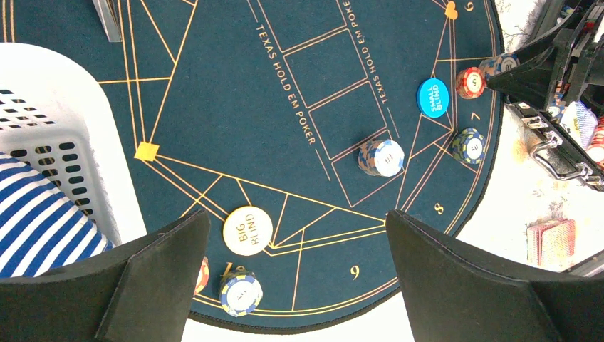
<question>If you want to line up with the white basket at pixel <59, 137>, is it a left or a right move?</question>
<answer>left</answer>
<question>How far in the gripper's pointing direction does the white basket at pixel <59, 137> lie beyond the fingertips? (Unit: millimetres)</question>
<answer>99 millimetres</answer>
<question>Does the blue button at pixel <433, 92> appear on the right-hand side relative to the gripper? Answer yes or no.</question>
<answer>yes</answer>
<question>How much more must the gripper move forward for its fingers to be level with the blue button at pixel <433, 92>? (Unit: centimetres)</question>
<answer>25.3 centimetres</answer>
